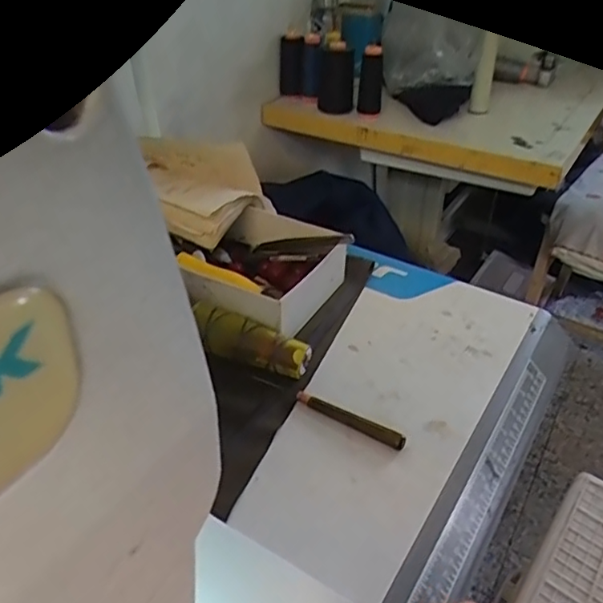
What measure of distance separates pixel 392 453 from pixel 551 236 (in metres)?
1.117

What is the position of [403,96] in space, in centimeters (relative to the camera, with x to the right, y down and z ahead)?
(18.8, -37.8, 108.9)

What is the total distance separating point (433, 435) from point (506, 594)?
0.853m

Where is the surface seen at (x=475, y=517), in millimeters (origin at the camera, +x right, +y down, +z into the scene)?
(126, 156, 427)

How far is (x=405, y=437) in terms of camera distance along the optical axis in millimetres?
457

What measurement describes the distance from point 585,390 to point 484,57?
3.061 ft

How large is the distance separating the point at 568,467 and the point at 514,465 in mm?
1022

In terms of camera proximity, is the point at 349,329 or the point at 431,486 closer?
the point at 431,486

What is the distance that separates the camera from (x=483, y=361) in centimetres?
53.8

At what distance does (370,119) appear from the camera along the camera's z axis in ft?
3.406

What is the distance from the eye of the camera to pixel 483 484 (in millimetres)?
445

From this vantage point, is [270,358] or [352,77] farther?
[352,77]

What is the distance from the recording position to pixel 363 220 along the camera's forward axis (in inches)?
46.39

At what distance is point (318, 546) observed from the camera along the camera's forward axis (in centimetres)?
40.0

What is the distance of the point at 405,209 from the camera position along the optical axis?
1353 mm

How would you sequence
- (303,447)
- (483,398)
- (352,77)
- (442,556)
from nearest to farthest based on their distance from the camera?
(442,556)
(303,447)
(483,398)
(352,77)

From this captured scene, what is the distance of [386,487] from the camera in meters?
0.430

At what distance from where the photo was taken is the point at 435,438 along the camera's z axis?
1.546ft

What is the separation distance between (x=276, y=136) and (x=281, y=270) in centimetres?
67.7

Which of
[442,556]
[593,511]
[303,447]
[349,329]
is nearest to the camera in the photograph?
[442,556]

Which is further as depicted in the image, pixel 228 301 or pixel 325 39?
pixel 325 39

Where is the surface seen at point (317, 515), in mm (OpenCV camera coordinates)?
(12, 151, 417)

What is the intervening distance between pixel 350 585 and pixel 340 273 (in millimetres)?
314
